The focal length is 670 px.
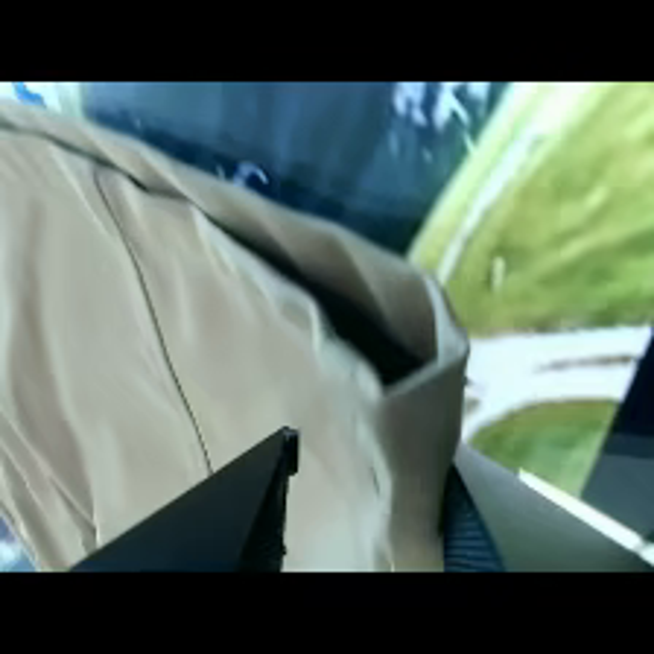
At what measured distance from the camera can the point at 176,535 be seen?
0.108 metres

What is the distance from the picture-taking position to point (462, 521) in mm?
137

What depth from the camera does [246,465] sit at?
5.46 inches

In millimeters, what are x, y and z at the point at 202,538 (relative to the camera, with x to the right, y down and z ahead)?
(-14, 28, 107)

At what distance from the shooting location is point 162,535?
10.8cm

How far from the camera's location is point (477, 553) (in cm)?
12.8

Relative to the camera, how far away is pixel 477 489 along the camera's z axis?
0.423 ft

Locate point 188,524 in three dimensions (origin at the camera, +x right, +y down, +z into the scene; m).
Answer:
(-0.017, 0.027, 0.112)

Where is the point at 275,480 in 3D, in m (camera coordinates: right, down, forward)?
(-0.002, 0.024, 0.138)

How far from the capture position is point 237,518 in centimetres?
11.5

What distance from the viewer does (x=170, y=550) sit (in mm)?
104

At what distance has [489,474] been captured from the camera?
13.4 cm

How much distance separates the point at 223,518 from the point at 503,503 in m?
0.050
